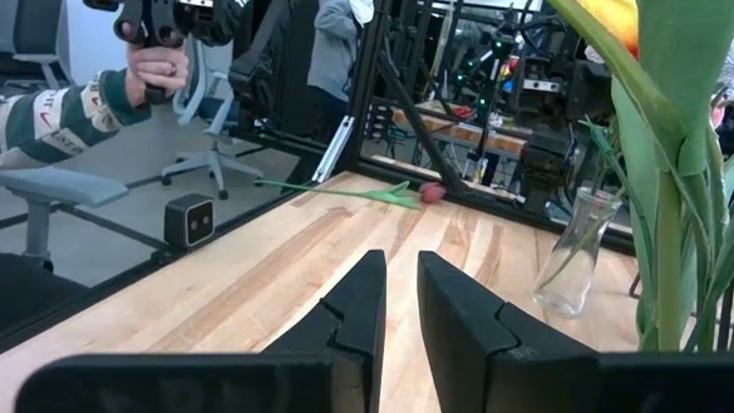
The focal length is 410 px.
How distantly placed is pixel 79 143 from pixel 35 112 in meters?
0.054

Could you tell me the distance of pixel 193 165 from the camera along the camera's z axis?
285.7 centimetres

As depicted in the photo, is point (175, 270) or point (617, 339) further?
point (617, 339)

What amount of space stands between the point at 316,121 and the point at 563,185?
1.724 feet

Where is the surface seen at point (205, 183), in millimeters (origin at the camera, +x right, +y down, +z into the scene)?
(-1080, -151, 2722)

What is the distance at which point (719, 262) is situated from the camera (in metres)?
0.103

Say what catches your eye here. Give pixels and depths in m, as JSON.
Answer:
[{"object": "controller", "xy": [162, 21], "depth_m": 0.383}]

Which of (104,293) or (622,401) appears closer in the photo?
(622,401)

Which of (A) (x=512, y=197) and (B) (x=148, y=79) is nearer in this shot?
(B) (x=148, y=79)

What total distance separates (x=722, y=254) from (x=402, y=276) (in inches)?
15.15

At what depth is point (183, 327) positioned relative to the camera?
33.3 cm

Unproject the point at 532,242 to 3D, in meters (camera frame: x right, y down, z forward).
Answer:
(0.271, 0.059, 0.663)

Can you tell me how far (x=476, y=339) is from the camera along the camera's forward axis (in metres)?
0.066

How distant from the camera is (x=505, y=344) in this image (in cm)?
6.1

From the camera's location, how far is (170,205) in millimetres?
413

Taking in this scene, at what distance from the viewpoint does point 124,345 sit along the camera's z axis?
0.303m

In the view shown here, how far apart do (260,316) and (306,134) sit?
0.606m

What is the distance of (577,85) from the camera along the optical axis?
1.403ft
